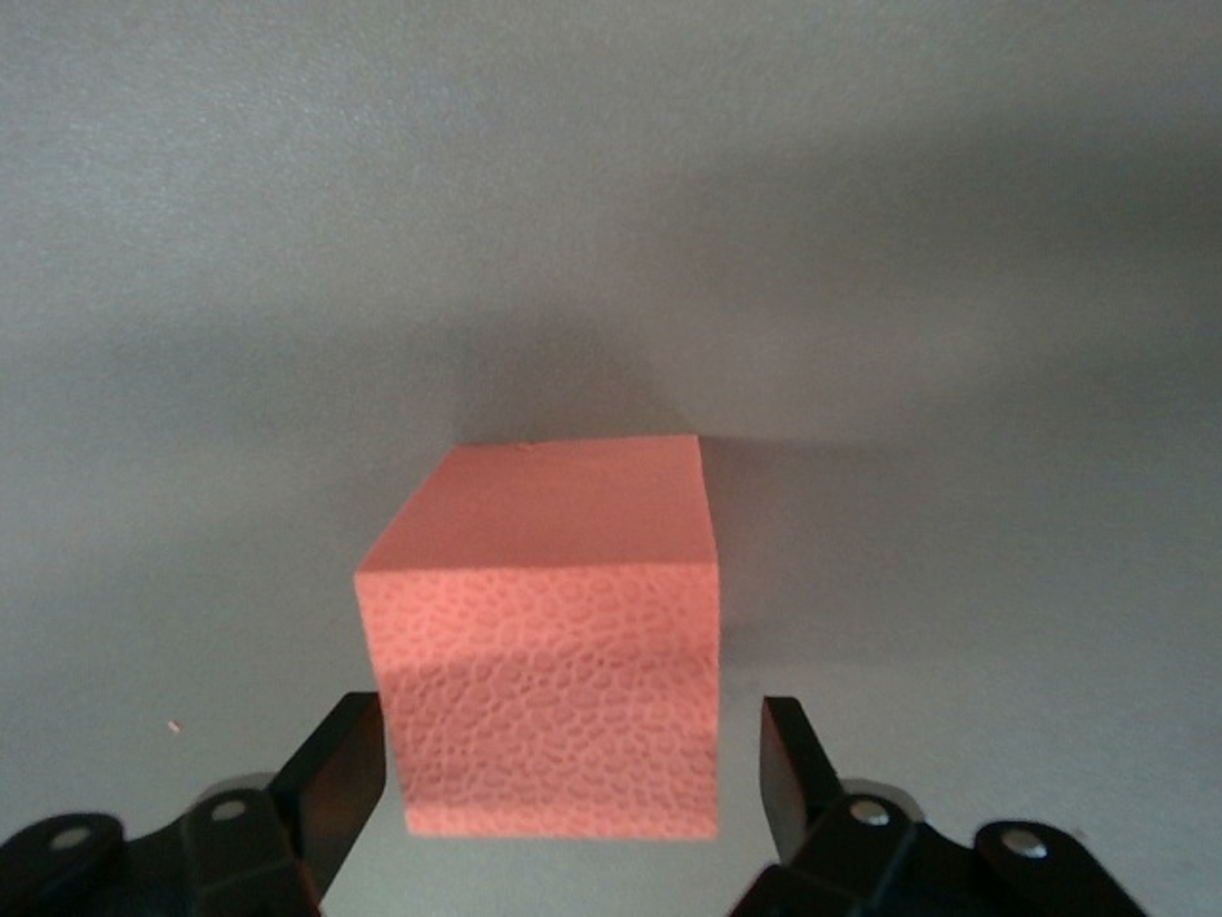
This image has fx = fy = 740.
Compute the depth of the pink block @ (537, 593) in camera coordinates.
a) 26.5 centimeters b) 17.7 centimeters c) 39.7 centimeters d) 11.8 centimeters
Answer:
d) 11.8 centimeters
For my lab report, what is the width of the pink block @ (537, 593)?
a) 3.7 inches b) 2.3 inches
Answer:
b) 2.3 inches
